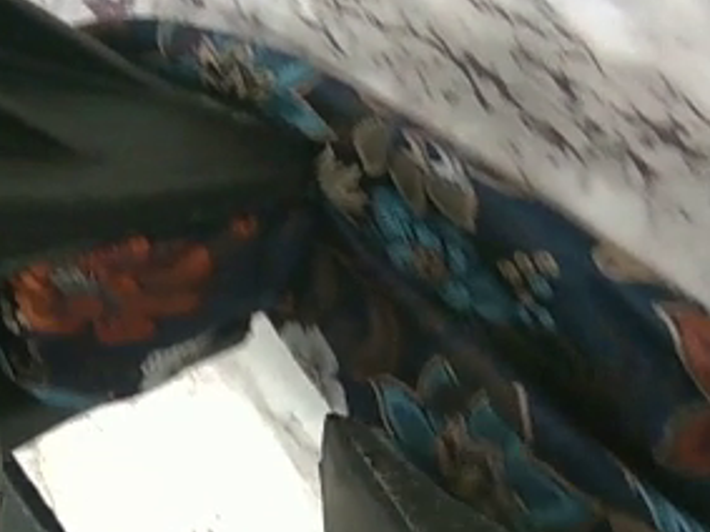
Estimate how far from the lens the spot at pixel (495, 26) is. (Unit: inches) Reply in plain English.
From where the picture was taken, the spot at pixel (495, 26) is about 5 inches away.
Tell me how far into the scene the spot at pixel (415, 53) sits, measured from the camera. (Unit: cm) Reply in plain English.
The spot at pixel (415, 53) is at a depth of 15 centimeters.
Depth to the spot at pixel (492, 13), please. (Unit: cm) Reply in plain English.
Relative to the camera, the spot at pixel (492, 13) sits at a depth of 13 centimeters.
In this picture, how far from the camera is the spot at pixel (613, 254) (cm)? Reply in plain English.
In this image, the depth of the spot at pixel (613, 254) is roughly 13 centimeters.
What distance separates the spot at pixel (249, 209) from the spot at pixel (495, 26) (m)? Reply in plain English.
The distance separating the spot at pixel (249, 209) and the spot at pixel (495, 26) is roughly 0.05 meters.
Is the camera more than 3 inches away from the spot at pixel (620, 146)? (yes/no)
yes
